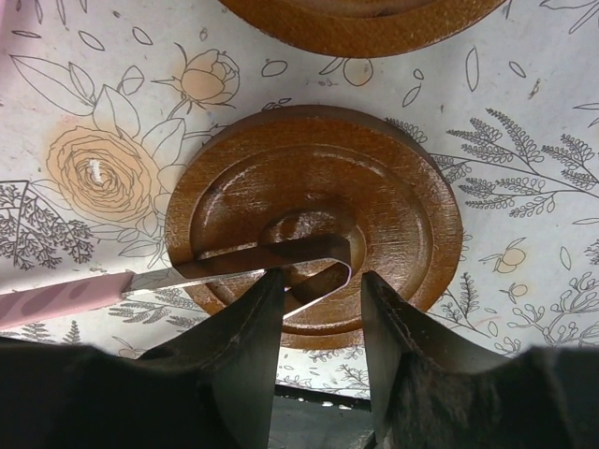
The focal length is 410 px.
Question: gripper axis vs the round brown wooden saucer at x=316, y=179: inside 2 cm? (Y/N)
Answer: N

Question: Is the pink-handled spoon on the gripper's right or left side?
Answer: left

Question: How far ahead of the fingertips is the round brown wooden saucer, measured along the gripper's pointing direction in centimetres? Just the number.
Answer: 1.9

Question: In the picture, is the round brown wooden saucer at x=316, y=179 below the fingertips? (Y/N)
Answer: N

